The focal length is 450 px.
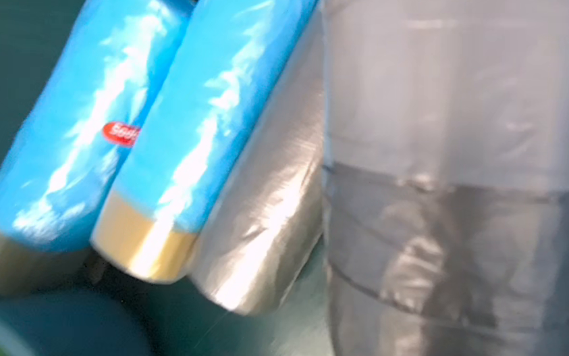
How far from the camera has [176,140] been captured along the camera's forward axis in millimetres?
215

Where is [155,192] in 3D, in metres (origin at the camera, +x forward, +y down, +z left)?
(0.219, 0.006, 0.051)

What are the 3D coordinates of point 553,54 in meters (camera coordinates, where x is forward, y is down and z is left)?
(0.051, -0.015, -0.033)

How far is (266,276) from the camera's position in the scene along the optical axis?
7.94 inches

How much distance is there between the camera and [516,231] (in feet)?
0.174

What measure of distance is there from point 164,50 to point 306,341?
0.143m

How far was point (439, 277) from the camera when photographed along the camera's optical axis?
0.056m

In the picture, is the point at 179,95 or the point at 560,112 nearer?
the point at 560,112

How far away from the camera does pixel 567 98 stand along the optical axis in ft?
0.169

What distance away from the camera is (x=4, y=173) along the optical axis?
0.818ft

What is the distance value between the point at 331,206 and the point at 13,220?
21.3 centimetres

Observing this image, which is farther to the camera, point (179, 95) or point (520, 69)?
point (179, 95)

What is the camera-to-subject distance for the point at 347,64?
0.066 metres

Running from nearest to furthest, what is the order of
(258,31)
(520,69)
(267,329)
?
(520,69) < (258,31) < (267,329)

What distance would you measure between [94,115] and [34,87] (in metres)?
0.077

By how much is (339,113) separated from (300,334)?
0.622ft

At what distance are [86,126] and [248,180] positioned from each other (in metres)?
0.080

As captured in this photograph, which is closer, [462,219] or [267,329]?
[462,219]

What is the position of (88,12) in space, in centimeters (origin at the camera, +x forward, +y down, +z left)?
(23.2, -6.5, 7.9)

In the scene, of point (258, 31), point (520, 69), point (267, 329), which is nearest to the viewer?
point (520, 69)

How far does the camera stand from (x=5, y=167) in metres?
0.251

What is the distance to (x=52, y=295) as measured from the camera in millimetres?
249
